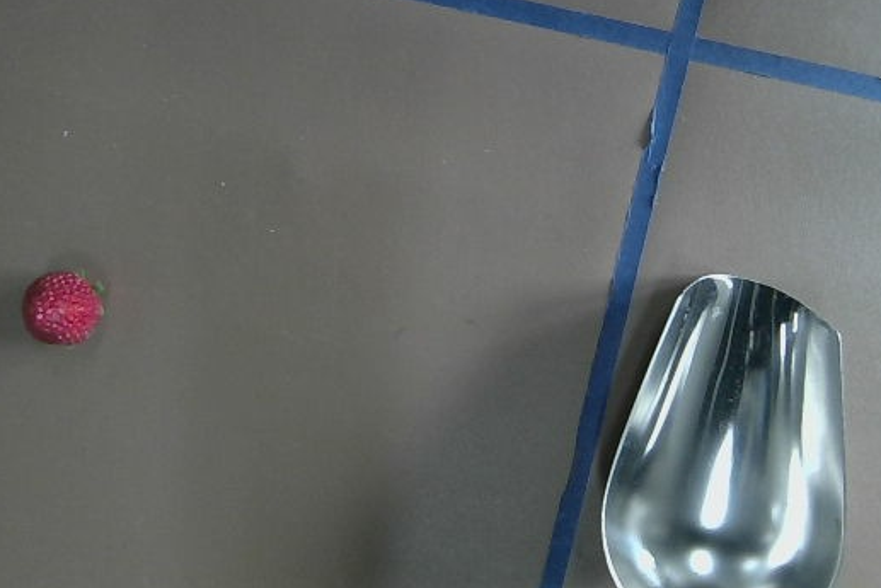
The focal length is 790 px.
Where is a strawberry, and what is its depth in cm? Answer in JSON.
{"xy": [62, 302], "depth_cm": 33.1}
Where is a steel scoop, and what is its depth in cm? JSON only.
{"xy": [725, 491], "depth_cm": 32.8}
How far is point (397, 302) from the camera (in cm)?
35.2
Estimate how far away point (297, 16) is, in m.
0.345
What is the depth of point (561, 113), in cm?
34.4
